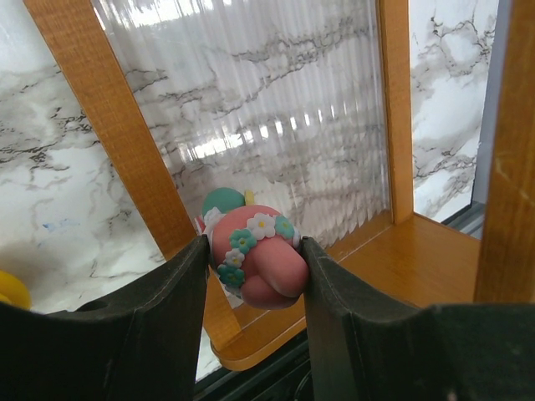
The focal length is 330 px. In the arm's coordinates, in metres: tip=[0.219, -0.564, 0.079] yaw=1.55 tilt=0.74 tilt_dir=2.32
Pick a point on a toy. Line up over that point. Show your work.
Toy: pixel (259, 265)
Spot straight below the gripper: (205, 205)
Offset right in the image ≈ -0.011 m (measured parallel to the ground, though from here the point appears right of the landing spot)
Offset up in the image ≈ 0.006 m (measured parallel to the ground, though from here the point appears below the landing spot)
Image right, in the arm's axes = (cos(yaw), sin(yaw)) = (cos(1.55), sin(1.55)) = (0.021, 1.000)
Image up, in the arm's axes = (-sin(yaw), cos(yaw)) = (-1.000, 0.021)
Move = offset right × image right + offset up × image up = -0.011 × (0.021, 1.000) + 0.006 × (-1.000, 0.021) = (-0.006, -0.011) m
Goal = tip + move = (0.219, -0.564) + (-0.006, -0.011) = (0.213, -0.575) m
Distance to move = √((-0.006)² + (-0.011)²) = 0.013 m
Lined up already (within 0.02 m)? 0.013 < 0.02, so yes
